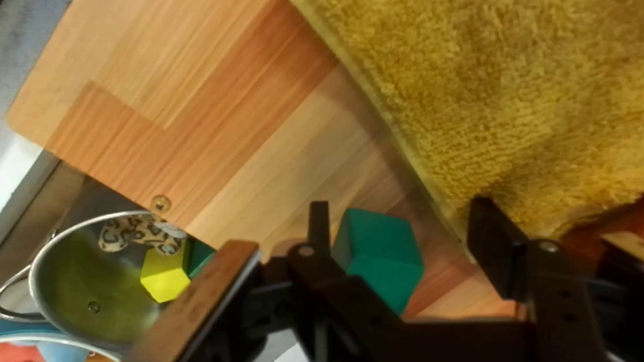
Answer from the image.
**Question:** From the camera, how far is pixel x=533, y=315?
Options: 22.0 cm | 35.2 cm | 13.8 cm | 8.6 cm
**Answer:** 8.6 cm

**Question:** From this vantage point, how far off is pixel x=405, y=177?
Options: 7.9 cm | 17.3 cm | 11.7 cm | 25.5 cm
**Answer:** 17.3 cm

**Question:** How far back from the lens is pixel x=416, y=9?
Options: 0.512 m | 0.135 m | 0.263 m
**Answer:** 0.135 m

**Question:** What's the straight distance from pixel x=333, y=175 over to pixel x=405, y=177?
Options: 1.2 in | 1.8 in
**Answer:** 1.2 in

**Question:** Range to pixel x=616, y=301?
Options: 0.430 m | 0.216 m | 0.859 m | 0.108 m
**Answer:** 0.108 m

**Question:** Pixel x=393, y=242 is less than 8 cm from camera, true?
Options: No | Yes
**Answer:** No

